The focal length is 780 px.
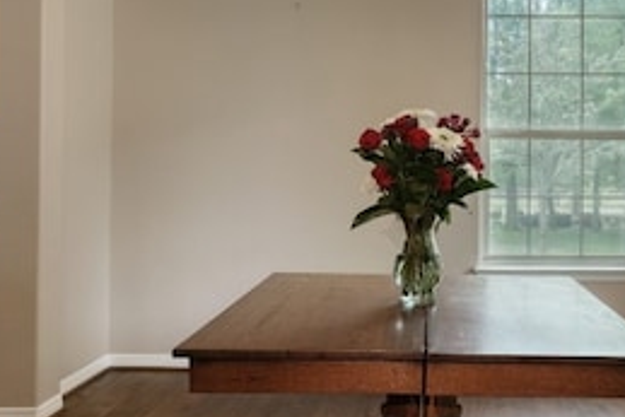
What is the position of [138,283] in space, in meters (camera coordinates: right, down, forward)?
(-0.90, 0.39, 4.49)

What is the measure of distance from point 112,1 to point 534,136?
240cm

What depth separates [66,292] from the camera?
4.03 metres

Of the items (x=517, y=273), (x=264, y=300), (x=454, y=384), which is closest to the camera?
(x=454, y=384)

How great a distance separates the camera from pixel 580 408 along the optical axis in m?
3.52

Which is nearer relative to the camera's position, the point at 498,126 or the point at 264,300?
the point at 264,300

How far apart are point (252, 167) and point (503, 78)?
1.45m

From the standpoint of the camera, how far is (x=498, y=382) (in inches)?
69.4

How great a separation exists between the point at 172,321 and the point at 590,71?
2652mm

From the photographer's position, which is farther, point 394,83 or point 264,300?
point 394,83

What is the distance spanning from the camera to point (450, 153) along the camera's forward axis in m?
2.18

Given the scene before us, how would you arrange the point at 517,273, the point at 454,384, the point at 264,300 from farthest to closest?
1. the point at 517,273
2. the point at 264,300
3. the point at 454,384

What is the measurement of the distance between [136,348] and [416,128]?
110 inches

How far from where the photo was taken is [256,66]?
4311 mm

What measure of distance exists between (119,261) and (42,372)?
0.94m

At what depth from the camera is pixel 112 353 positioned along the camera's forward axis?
453 cm

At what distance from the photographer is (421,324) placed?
82.9 inches

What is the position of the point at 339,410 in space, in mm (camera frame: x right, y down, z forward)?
(139, 907, 3640)

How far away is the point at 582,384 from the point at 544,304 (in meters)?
0.61

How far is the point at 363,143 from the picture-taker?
7.35 ft

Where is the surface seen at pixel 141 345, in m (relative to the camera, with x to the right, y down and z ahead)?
(-0.89, 0.73, 4.50)

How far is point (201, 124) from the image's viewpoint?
4373mm

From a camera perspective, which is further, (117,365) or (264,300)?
(117,365)
